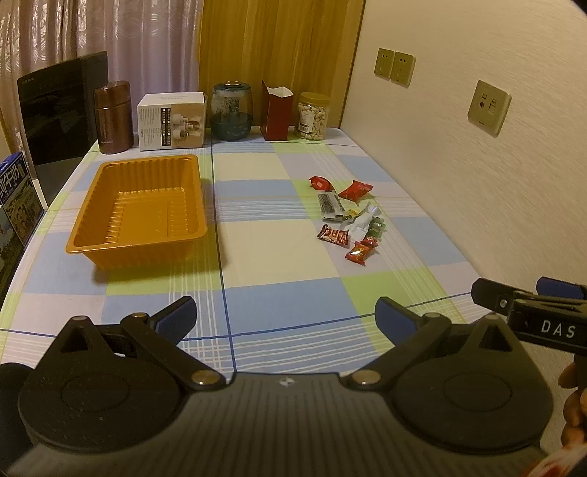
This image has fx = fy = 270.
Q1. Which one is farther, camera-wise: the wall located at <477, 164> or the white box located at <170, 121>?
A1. The white box

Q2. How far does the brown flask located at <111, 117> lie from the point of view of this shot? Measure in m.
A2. About 0.576 m

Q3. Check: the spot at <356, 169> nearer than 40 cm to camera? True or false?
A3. False

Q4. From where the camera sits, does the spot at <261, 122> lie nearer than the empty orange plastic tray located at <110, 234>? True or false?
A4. False

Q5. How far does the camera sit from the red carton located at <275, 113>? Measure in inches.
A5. About 28.4 in

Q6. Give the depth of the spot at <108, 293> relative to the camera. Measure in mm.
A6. About 323 mm

